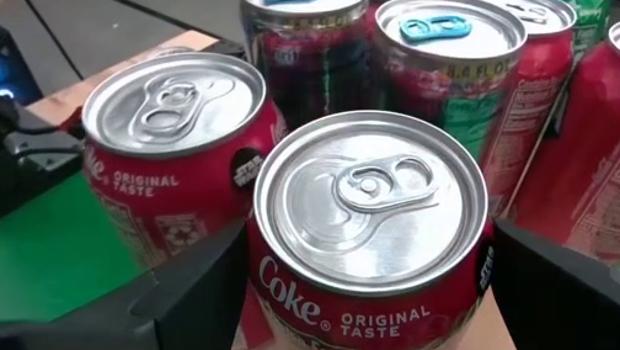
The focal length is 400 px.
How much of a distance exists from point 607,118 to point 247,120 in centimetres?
13.8

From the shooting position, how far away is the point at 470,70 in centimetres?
12.1

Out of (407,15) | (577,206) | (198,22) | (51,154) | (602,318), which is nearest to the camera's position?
(602,318)

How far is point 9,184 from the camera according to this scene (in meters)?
0.44

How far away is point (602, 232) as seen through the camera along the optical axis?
6.81 inches

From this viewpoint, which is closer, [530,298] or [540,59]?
[530,298]

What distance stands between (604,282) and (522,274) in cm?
2.0

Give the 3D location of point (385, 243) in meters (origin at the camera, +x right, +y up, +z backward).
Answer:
(0.016, -0.014, -0.084)

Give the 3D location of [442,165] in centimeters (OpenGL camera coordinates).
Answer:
(3.2, 0.2, -9.6)

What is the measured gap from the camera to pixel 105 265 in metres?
0.40

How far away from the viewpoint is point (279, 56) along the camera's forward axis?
0.15m

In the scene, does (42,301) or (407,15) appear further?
(42,301)

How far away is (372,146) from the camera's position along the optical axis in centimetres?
10.2

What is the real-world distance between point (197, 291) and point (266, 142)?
0.06m

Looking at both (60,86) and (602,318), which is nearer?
(602,318)

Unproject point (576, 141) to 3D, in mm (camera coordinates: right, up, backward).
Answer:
(115, 15, -163)

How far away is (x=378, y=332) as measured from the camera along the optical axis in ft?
0.27

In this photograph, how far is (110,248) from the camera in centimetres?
41.3

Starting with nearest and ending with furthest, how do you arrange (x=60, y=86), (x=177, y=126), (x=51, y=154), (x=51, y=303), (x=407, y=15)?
(x=177, y=126) → (x=407, y=15) → (x=51, y=303) → (x=51, y=154) → (x=60, y=86)

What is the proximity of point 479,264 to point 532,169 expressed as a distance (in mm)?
136

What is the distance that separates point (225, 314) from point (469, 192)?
6.1 cm

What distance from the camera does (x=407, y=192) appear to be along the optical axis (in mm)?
91
